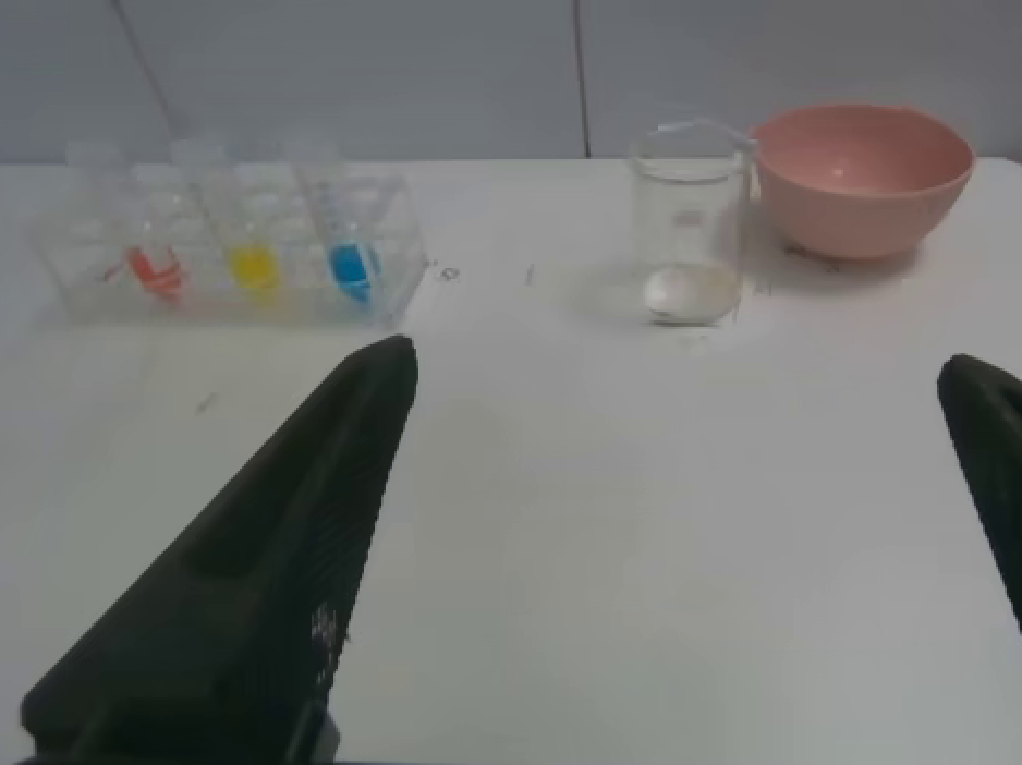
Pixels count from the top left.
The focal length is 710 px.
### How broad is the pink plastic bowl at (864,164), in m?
I'd estimate 0.127 metres.

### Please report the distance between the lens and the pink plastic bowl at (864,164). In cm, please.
About 54.9 centimetres from the camera.

